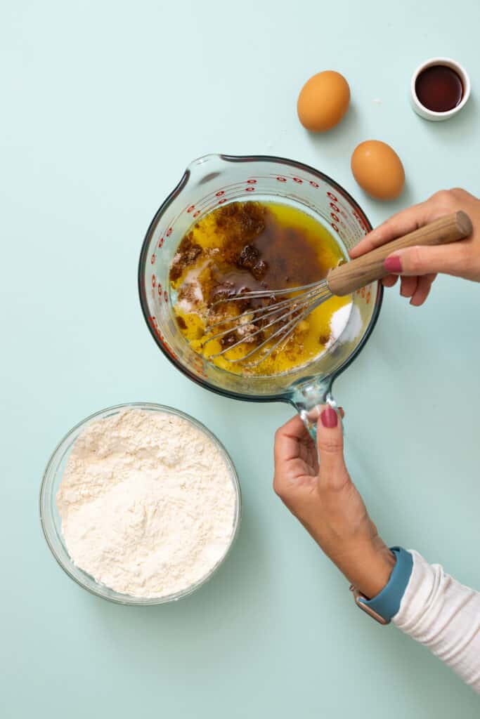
- Does the wristwatch measure wider than 0.02 m across?
A: No
B: Yes
- B
- Edge to edge, how wide is the small white ceramic bowl near <431, 112>?
A: 0.22 m
B: 0.11 m
C: 0.05 m
- C
- How wide is the brown egg near <323, 100>, for grasping purposes?
A: 0.04 m
B: 0.02 m
- A
